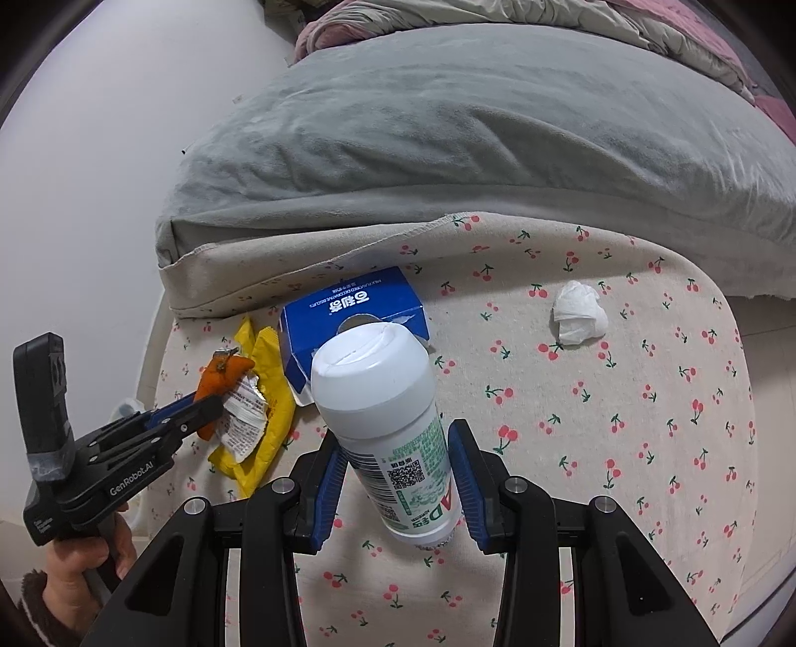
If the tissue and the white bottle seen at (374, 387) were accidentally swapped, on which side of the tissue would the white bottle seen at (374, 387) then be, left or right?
right

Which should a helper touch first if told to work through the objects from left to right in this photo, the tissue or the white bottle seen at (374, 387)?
the white bottle

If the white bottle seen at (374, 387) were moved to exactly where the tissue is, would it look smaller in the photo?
yes

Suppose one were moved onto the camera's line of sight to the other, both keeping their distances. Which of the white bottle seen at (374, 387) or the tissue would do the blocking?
the white bottle

